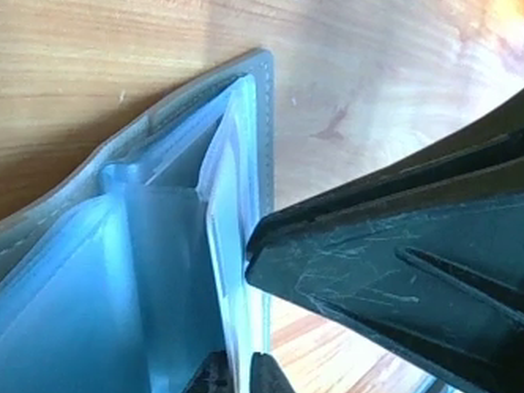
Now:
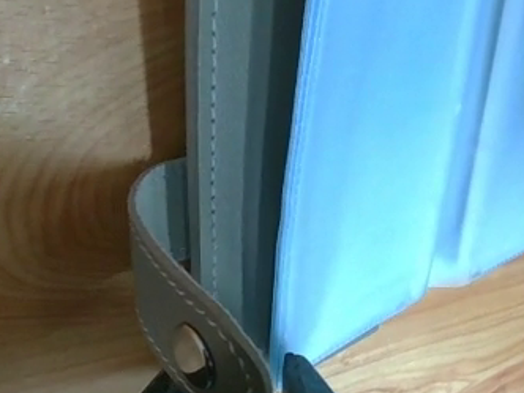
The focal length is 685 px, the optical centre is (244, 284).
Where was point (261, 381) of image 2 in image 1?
moved
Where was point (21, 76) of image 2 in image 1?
out of view
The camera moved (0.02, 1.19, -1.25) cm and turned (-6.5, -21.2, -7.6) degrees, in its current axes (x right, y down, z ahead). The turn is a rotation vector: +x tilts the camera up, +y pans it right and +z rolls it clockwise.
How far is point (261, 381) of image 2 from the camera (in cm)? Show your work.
In image 1: it moved, so can't triangulate
Depth ≈ 10.4 cm
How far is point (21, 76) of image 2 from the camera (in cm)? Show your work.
In image 1: out of view, so can't triangulate
Depth ≈ 10.3 cm
